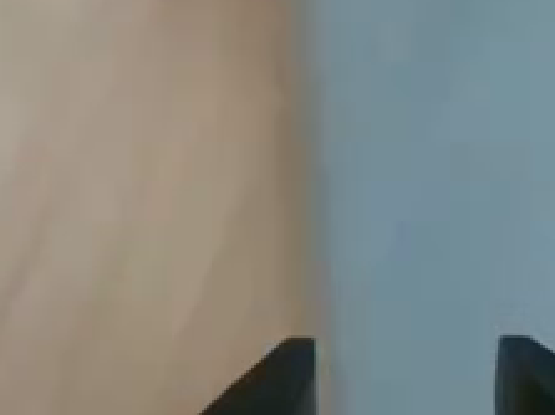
What's the depth to the spot at pixel (389, 132)?
=> About 20 cm.
What's the depth to the spot at pixel (16, 383)?
=> About 16 cm.
What's the depth to the spot at pixel (148, 214)?
=> About 18 cm.
